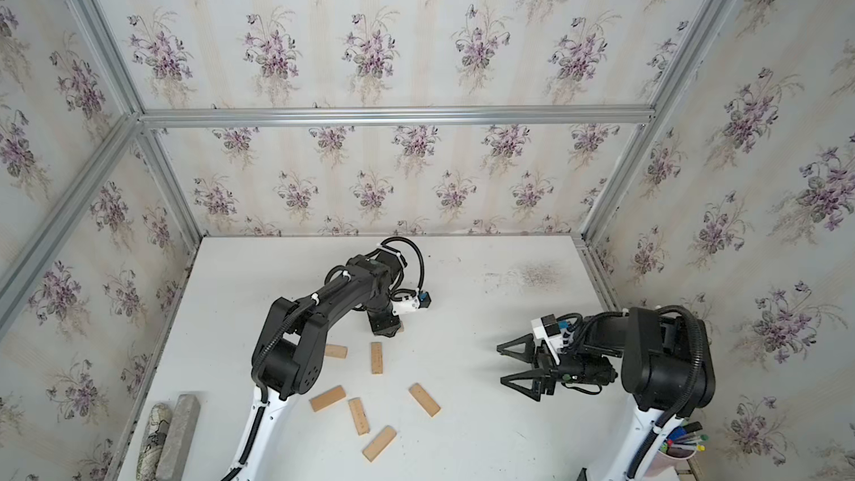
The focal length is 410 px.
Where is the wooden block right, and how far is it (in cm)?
(423, 397), 91.3 cm
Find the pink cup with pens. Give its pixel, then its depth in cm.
(681, 443), 76.6 cm
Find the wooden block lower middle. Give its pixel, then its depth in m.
(360, 421), 0.873 m
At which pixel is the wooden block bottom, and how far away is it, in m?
(373, 450), 0.837 m
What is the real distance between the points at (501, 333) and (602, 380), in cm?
27.4
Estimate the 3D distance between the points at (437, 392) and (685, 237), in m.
0.645
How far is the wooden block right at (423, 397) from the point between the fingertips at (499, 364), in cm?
18.5
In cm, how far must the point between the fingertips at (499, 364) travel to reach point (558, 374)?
11.3
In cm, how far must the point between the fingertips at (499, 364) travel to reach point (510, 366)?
14.0
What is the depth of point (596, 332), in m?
0.765
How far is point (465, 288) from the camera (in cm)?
111.7
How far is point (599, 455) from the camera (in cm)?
65.9
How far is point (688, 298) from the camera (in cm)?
91.9
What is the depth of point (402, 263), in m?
0.896
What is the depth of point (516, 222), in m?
1.251
